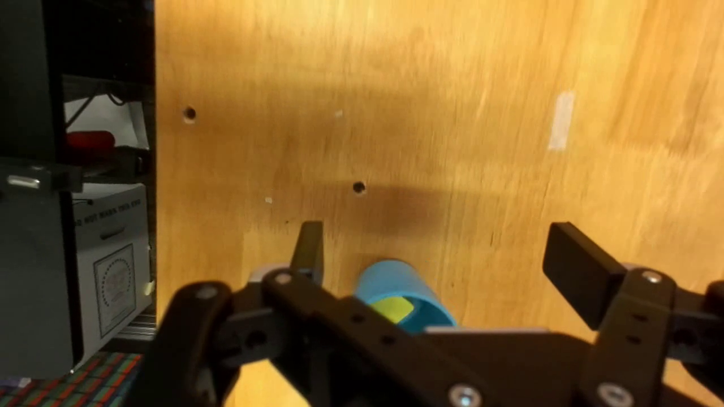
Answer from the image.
camera range to the cup at column 389, row 278: 25.5 centimeters
pixel column 16, row 270 z-depth: 33.1 centimeters
distance camera to pixel column 345, row 250: 31.8 centimeters
pixel column 197, row 182 distance from lens: 30.5 centimeters
